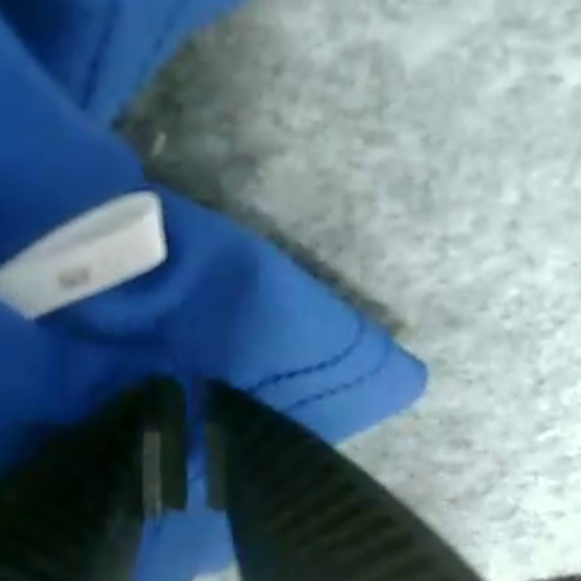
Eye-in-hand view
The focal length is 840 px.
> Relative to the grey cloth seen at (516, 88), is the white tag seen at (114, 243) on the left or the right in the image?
Left.
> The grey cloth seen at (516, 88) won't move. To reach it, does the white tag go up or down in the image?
Up.
